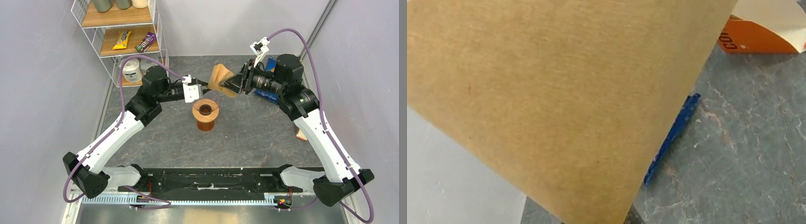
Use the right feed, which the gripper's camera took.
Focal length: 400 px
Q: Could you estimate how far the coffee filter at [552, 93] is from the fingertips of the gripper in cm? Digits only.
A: 5.8
